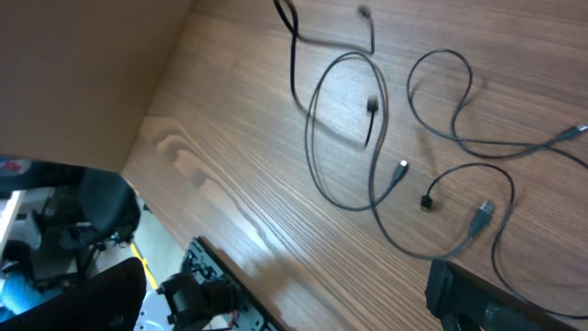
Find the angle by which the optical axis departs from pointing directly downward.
33°.

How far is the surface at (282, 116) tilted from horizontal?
0°.

